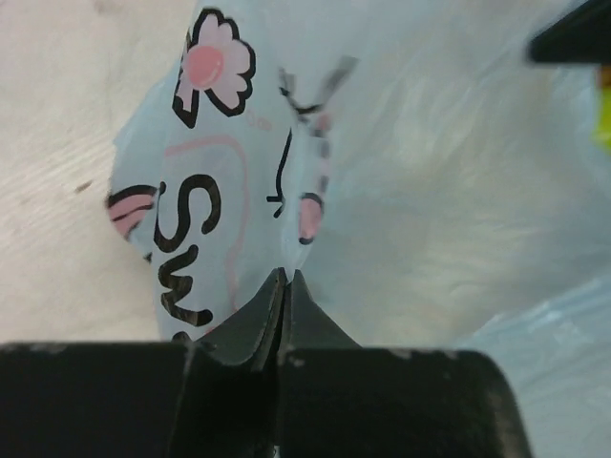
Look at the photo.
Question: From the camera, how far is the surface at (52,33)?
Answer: Looks like 25.2 cm.

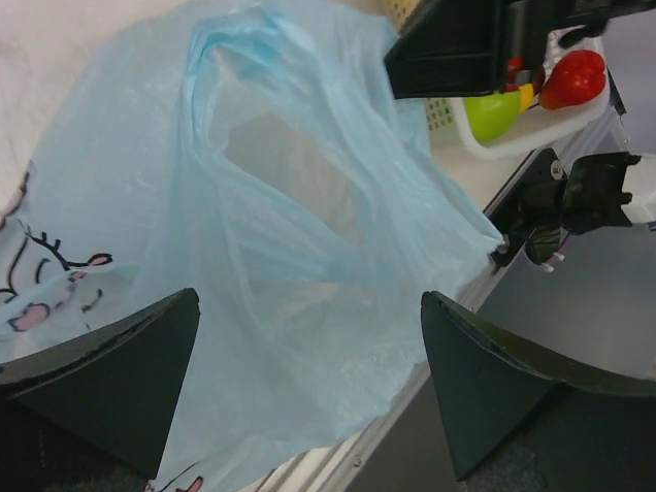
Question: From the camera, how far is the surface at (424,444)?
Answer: Looks like 51.0 cm.

